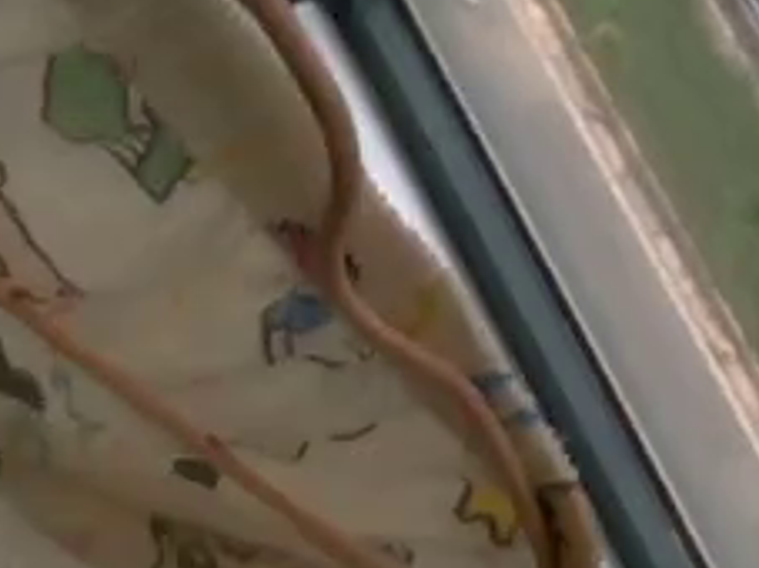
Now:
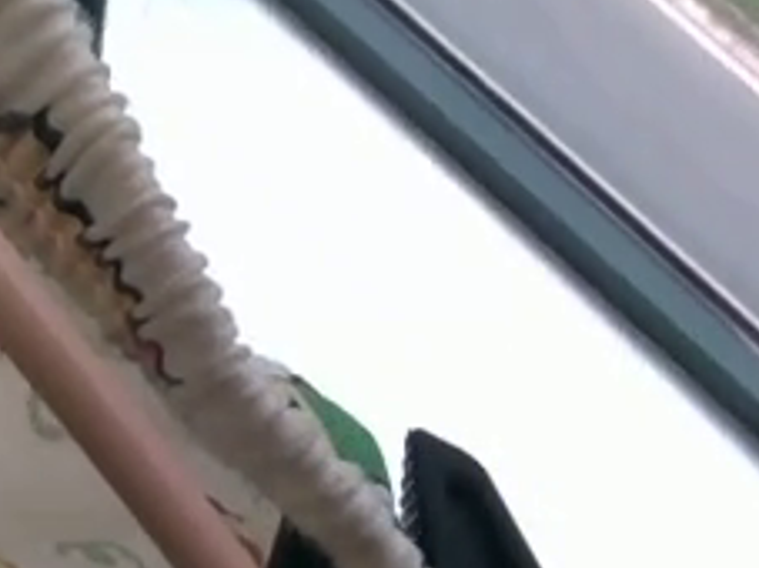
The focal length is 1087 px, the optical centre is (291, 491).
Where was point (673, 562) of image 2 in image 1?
out of view
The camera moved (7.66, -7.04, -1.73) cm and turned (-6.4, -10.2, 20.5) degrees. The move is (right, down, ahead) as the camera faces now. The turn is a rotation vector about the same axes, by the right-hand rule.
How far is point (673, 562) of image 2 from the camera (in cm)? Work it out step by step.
In image 1: out of view, so can't triangulate
Depth ≈ 105.7 cm
